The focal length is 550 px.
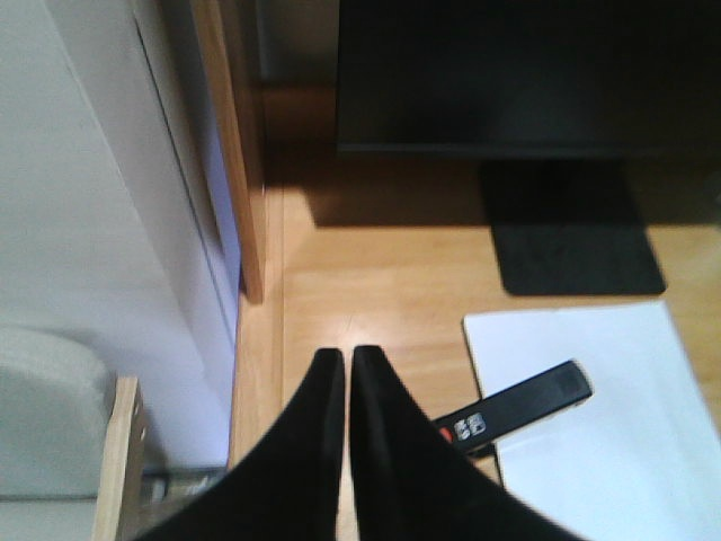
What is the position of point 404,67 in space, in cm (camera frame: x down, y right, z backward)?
(-12.9, 4.1, -39.8)

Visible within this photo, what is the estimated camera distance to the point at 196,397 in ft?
2.402

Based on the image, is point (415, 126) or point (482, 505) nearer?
point (482, 505)

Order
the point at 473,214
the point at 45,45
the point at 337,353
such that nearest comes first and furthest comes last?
the point at 337,353, the point at 45,45, the point at 473,214

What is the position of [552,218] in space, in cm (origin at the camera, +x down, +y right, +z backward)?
(-3.5, 23.1, -63.2)

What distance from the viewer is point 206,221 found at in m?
0.608

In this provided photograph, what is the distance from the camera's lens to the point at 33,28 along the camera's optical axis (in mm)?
285

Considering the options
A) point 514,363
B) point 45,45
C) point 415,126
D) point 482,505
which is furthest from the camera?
point 514,363

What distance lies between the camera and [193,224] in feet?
1.861

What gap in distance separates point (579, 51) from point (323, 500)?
40.5 centimetres

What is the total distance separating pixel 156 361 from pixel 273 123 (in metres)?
0.306

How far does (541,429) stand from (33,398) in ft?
1.554

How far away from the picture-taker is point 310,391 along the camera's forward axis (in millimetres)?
95

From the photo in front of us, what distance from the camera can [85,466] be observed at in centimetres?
58.9

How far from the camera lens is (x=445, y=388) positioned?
0.519 metres

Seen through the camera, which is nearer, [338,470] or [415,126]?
[338,470]

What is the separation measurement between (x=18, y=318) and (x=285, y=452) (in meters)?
0.554

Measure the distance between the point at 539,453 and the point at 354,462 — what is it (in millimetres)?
436

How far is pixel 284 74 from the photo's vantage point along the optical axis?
0.639 meters

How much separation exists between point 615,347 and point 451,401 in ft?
0.572

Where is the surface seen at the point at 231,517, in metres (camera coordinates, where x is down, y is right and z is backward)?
(0.029, -0.013, -0.061)

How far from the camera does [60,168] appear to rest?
1.220ft

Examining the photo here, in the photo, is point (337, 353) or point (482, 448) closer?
point (337, 353)
